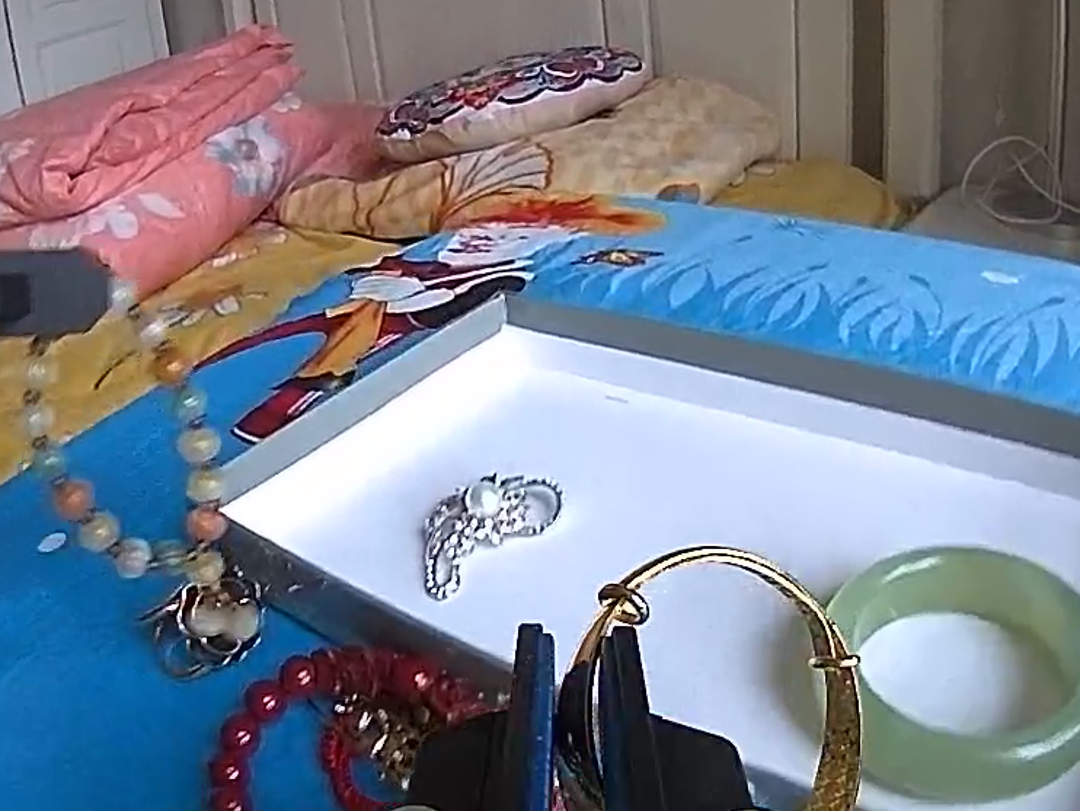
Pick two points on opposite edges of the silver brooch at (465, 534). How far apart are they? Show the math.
Physical size ≈ 4.9 cm
Endpoints: (422, 565), (545, 479)
Apparent size = √((545 - 422)² + (565 - 479)²) = 150 px
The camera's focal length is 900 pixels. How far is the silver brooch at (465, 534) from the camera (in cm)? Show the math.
Depth = focal length · physical size / apparent size = 900 · 4.9 / 150 = 29.4 cm
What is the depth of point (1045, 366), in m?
0.349
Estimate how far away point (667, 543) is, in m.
0.274
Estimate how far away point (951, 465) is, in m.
0.288
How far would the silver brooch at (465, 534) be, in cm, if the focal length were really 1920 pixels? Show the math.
Depth = focal length · physical size / apparent size = 1920 · 4.9 / 150 = 62.7 cm
